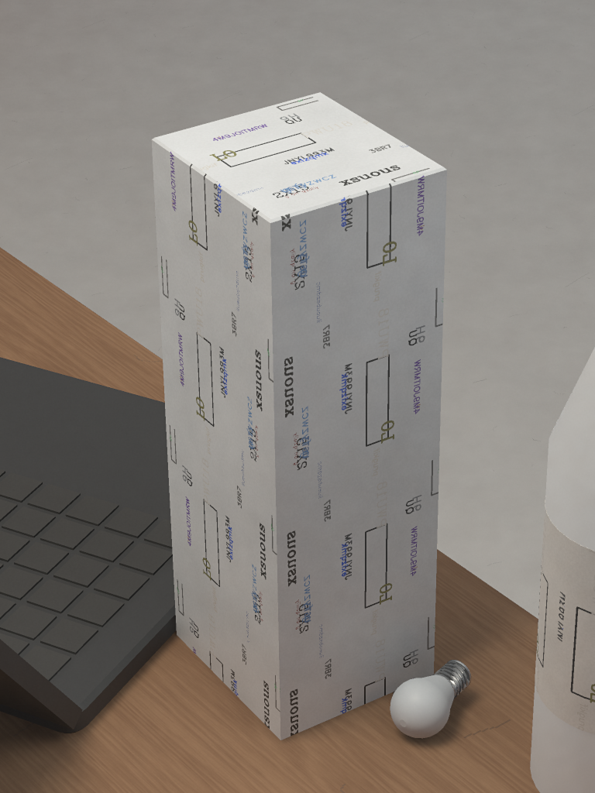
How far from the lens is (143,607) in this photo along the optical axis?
2.820 ft

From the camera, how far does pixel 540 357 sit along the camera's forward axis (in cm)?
237.8

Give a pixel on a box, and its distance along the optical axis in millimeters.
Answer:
[302,403], 739 millimeters

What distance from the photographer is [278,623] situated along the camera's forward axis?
2.560 ft

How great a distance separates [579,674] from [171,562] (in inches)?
8.14

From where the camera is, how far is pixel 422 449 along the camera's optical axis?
78.2cm

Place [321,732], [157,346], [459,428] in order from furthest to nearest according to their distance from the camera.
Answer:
[157,346], [459,428], [321,732]

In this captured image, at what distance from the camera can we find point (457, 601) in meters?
0.881

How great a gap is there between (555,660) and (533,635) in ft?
0.375

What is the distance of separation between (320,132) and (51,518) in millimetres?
238

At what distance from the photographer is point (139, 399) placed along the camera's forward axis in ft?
3.256

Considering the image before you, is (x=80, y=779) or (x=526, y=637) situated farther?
(x=526, y=637)

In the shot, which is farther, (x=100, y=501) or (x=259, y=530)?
(x=100, y=501)

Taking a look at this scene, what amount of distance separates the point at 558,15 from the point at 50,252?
99.2cm

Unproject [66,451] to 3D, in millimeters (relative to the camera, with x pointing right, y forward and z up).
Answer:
(-100, 956, -24)

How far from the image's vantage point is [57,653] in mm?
834

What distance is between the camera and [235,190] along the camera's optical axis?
0.716 meters

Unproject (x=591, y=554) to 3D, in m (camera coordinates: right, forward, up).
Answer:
(0.095, 0.713, -0.051)
